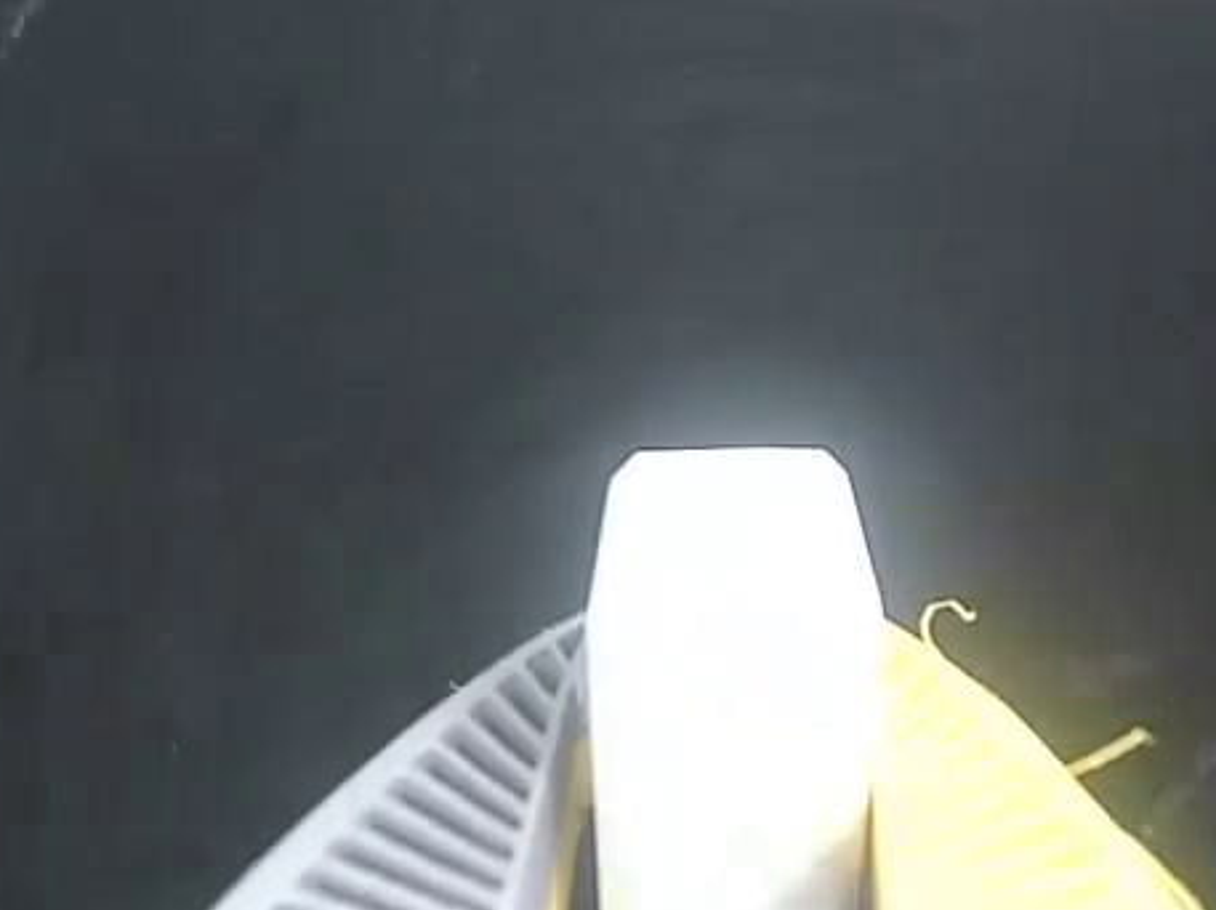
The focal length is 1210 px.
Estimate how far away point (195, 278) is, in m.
0.23
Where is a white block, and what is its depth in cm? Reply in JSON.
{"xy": [738, 605], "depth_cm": 10.2}
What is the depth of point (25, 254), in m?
0.22
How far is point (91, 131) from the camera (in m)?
0.23
